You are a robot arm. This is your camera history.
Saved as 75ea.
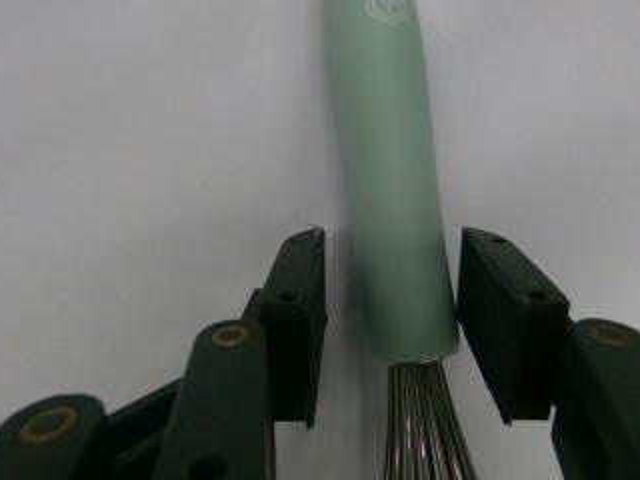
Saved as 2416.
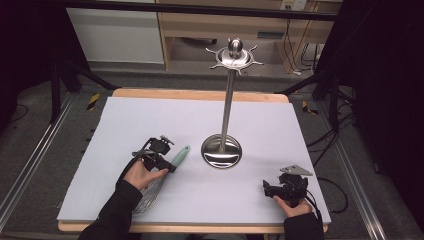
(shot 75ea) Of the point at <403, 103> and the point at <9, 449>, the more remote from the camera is the point at <403, 103>.
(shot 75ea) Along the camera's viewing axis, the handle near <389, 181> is 9 cm out.
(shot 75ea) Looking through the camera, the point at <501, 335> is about 8 cm away.
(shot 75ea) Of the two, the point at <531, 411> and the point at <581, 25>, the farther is the point at <581, 25>.
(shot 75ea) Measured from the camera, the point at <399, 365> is 9 cm away.
